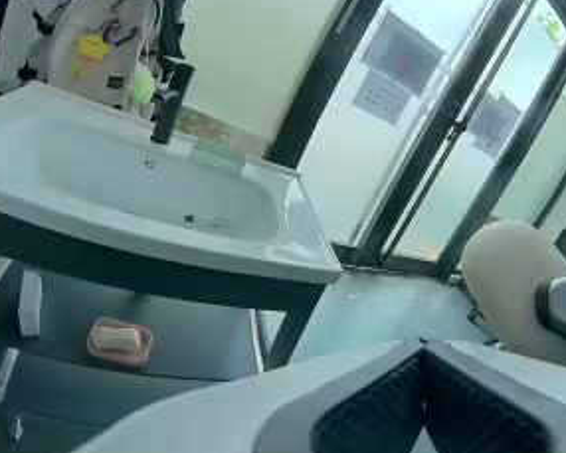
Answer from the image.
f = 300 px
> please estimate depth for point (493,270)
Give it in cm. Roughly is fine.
11
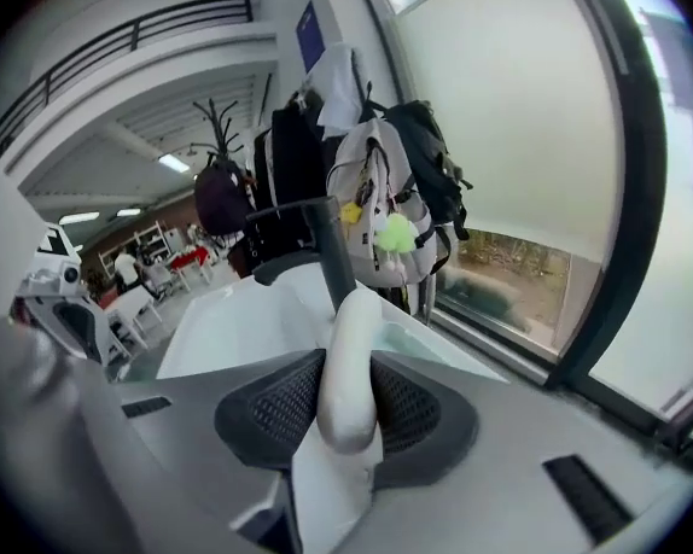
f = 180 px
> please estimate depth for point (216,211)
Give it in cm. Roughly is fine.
81
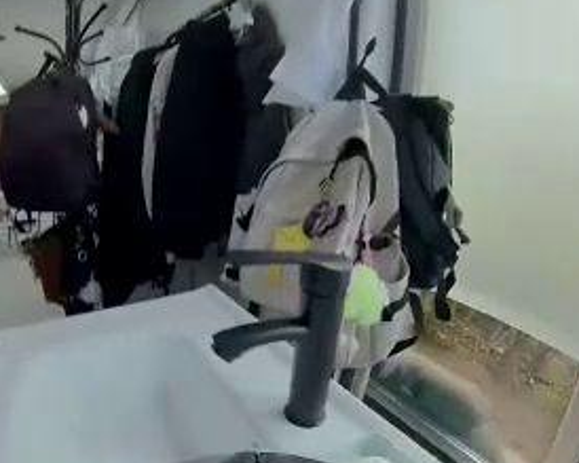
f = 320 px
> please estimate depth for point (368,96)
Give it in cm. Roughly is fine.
68
